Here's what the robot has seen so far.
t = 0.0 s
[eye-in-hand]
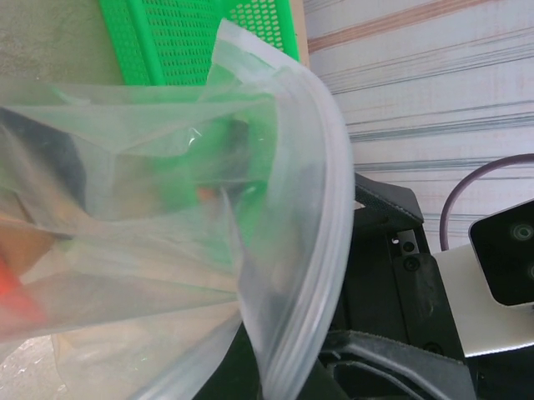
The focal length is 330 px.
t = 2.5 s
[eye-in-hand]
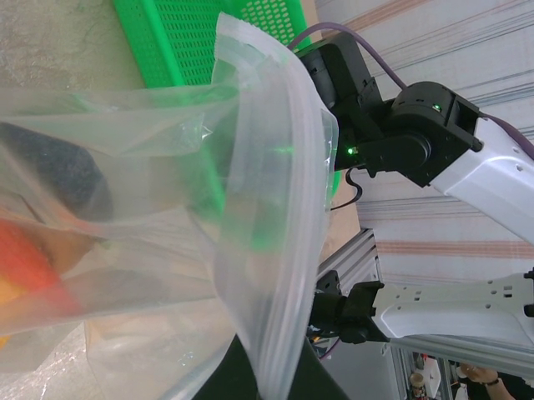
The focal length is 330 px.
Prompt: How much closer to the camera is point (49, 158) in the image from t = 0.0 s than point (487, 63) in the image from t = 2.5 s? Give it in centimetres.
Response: 29.8 cm.

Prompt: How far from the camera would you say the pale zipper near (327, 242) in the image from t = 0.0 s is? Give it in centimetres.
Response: ~7.7 cm.

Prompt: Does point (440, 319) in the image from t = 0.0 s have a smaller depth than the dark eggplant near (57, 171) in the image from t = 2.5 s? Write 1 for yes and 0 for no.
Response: 1

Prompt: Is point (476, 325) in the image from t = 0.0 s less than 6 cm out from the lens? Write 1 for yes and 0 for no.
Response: 0

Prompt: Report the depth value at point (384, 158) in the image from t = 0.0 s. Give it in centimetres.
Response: ~72.9 cm.

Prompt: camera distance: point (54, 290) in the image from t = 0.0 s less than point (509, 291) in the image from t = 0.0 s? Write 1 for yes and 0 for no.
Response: 0

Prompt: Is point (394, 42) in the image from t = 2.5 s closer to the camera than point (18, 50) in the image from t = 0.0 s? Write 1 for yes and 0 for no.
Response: 0

